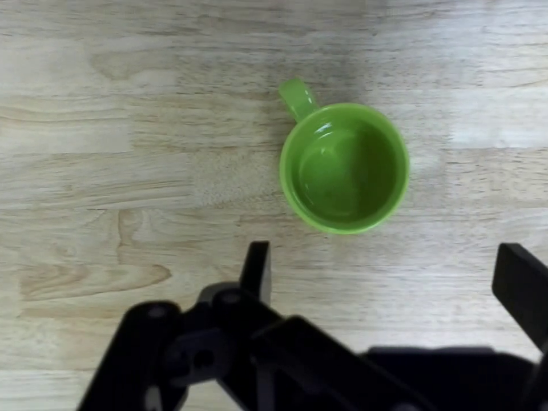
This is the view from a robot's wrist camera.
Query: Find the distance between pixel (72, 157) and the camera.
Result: Roughly 39.6cm.
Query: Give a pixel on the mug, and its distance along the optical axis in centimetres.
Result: (343, 171), 33.7cm
